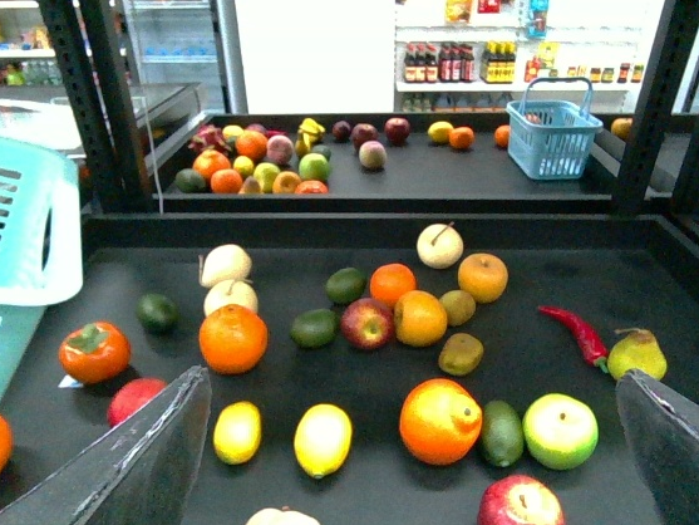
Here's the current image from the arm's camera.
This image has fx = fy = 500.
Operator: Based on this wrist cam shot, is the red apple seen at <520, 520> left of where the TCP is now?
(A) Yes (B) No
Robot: B
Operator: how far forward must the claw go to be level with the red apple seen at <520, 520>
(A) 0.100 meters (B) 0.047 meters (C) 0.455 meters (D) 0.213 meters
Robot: D
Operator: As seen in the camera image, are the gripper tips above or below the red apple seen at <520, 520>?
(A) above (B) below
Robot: A
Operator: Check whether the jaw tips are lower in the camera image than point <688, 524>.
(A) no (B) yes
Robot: A
